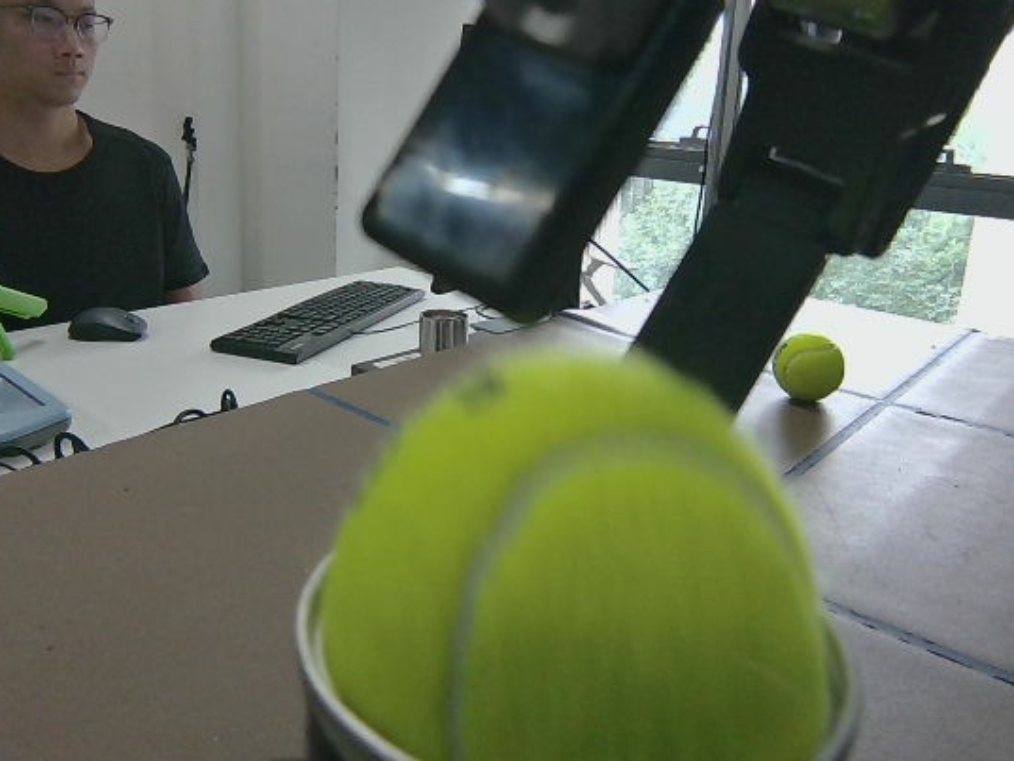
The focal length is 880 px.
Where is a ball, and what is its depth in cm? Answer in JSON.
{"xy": [571, 573], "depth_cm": 15.8}
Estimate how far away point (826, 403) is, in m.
0.860
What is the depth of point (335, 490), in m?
0.623
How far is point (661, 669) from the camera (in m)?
0.157
